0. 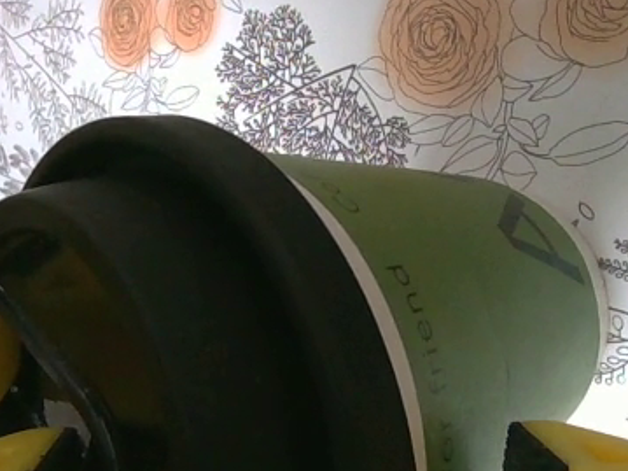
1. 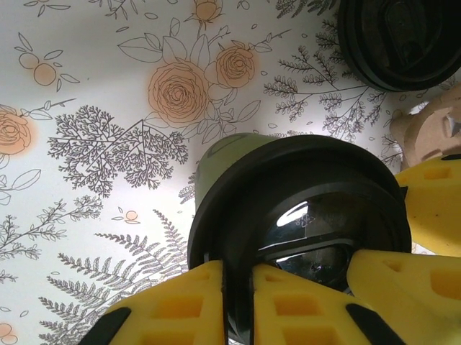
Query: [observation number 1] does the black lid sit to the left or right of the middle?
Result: Right.
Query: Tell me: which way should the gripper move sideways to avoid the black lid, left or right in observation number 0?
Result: Right.
